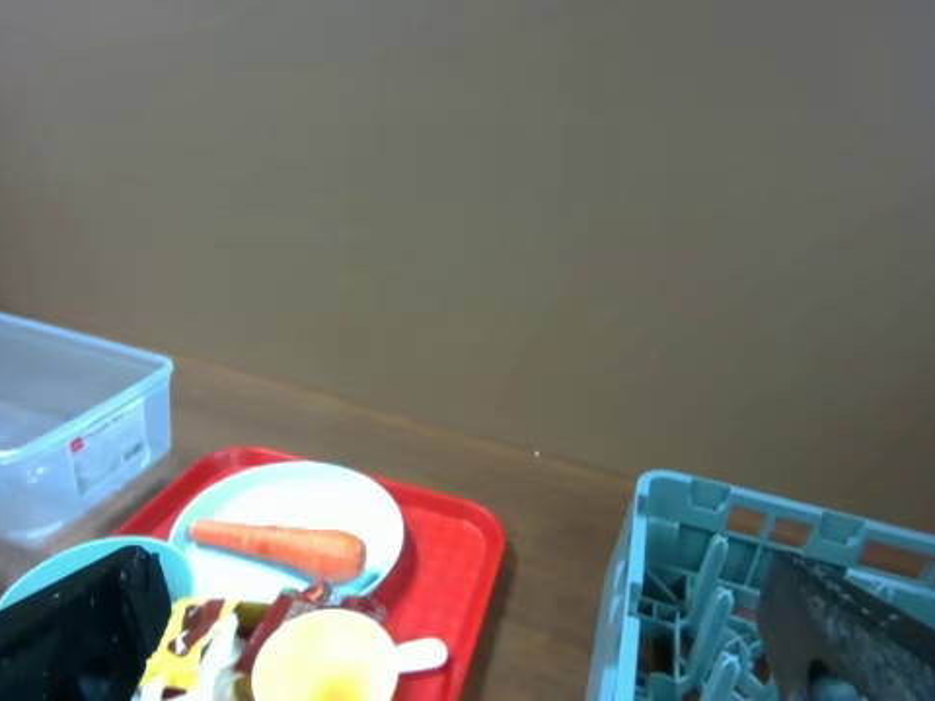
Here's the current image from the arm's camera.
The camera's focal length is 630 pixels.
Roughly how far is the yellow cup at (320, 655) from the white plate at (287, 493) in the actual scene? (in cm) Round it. 23
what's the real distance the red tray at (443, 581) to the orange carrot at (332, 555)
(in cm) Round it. 10
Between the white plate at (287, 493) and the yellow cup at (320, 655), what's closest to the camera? yellow cup
